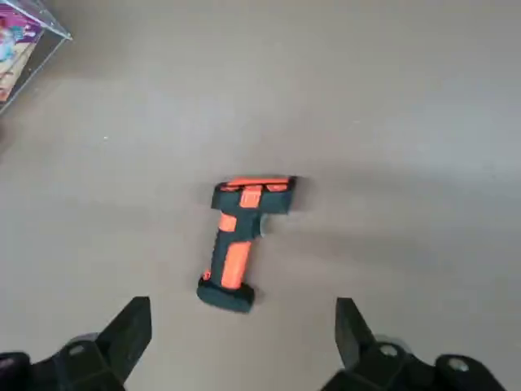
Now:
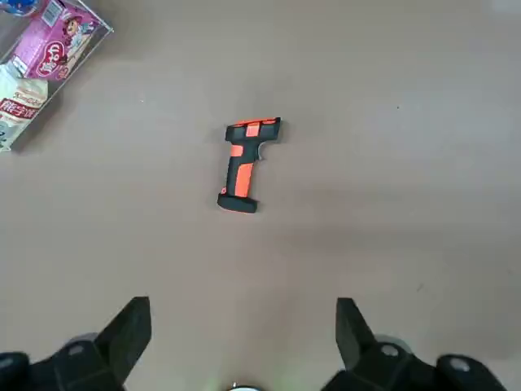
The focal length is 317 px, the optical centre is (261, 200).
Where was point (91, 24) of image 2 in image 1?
[28, 29]
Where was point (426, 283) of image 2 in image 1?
out of view
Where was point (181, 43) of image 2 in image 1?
[164, 57]
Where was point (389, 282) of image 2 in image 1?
out of view
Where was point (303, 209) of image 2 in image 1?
[320, 307]
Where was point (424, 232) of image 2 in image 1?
[507, 363]
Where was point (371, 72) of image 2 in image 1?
[446, 116]
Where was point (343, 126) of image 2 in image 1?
[392, 194]
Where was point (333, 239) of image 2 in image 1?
hidden
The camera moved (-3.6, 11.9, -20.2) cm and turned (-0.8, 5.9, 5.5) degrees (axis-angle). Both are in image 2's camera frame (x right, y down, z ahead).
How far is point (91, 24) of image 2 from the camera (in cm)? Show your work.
Same point in image 1: (28, 29)
Lens distortion: small
With the camera's turn undone = (28, 29) rotated by (0.8, -5.9, -5.5) degrees = (-47, 34)
Shift in x = -47 - 91 = -138 px
Pixels from centre = -47 - 261 = -308 px
Depth = (focal length * move right - pixels from centre * move ahead) / shift = (317 * (-3.6) - (-308) * (-20.2)) / (-138) = (-1141.2 - 6221.6) / (-138) = -7362.8 / (-138) = 53.4 cm
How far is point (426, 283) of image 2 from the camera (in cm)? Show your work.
Same point in image 1: out of view, so can't triangulate
Estimated depth ~ 69.1 cm
